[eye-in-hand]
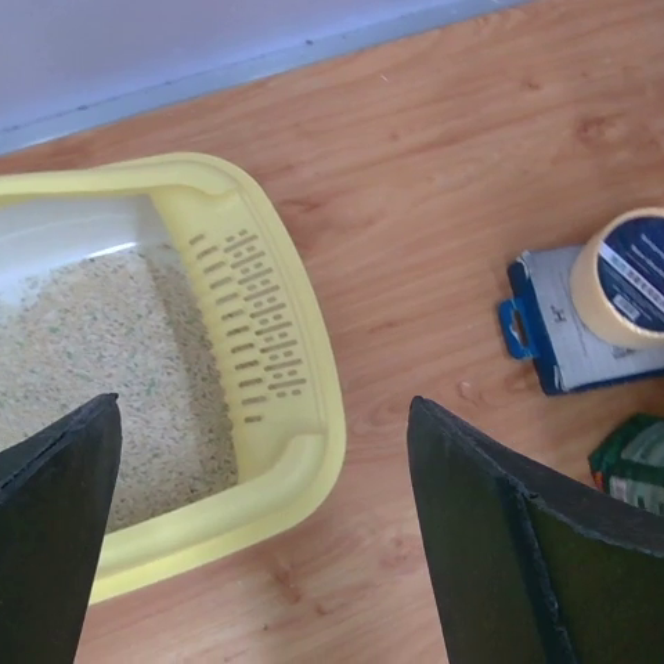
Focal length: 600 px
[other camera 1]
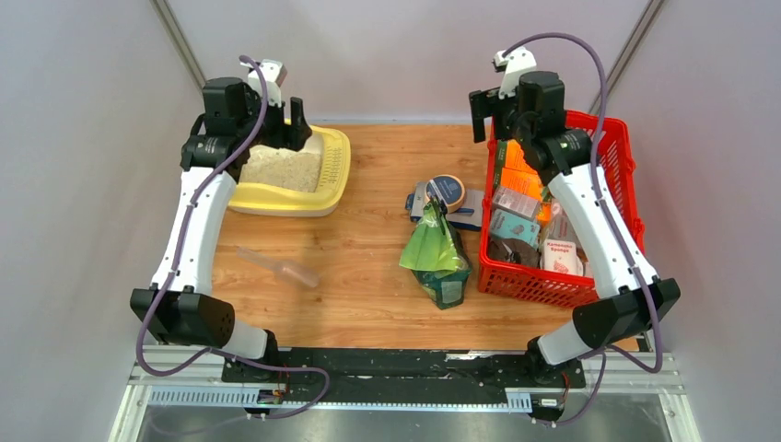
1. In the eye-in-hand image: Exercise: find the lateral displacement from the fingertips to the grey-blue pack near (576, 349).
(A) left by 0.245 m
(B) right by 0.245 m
B
